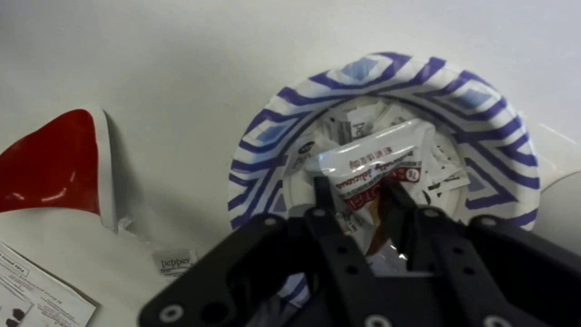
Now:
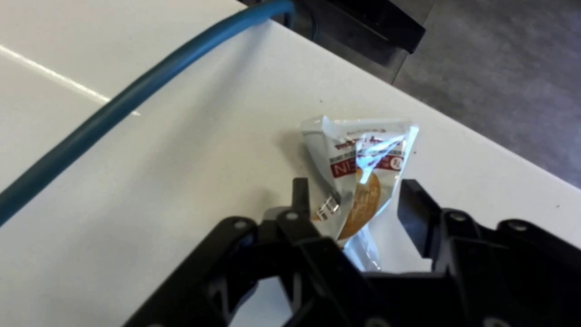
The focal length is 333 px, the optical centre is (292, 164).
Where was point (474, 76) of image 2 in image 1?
out of view
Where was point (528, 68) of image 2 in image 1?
out of view
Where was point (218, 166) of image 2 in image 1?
out of view
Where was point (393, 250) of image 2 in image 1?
out of view
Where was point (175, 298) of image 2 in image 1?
on the gripper
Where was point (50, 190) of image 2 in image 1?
out of view
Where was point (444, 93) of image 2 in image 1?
out of view
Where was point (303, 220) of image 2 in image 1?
on the gripper
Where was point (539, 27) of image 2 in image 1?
out of view
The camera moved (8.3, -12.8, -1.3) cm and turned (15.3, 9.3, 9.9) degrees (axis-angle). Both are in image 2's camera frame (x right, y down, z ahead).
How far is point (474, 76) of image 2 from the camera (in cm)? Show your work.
Same point in image 1: out of view, so can't triangulate
Depth ≈ 105.9 cm
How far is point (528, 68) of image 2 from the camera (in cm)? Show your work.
Same point in image 1: out of view, so can't triangulate
Depth ≈ 107.4 cm
